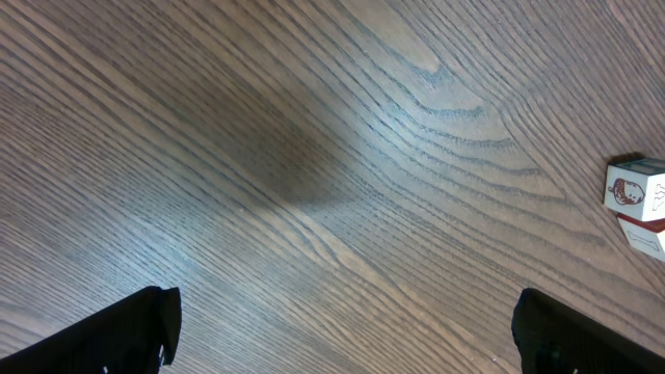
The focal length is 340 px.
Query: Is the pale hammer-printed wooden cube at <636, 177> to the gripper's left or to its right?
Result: From what I can see, right.
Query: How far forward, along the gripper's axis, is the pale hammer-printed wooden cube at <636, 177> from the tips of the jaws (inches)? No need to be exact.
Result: Roughly 5 inches.
